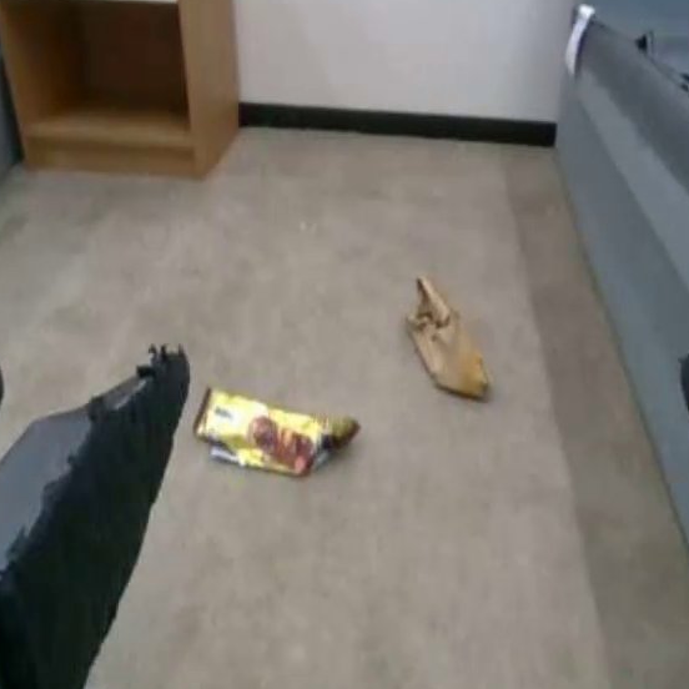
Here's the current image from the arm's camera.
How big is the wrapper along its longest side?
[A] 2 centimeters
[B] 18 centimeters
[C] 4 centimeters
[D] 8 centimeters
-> [B]
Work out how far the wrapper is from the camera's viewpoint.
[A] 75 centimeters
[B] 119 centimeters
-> [A]
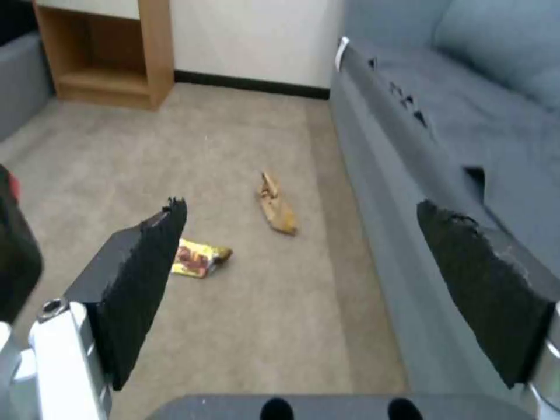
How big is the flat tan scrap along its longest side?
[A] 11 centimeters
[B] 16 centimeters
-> [B]
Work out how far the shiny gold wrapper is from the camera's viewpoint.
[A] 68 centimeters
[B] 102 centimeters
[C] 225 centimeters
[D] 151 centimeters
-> [A]
